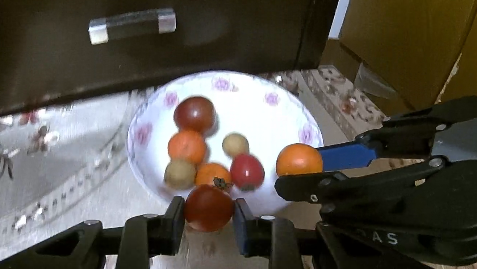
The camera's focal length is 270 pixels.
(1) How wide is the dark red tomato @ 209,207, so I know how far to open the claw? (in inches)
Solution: 1in
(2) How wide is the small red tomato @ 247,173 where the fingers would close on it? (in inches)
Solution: 1in
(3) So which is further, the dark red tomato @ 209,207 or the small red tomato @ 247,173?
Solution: The small red tomato
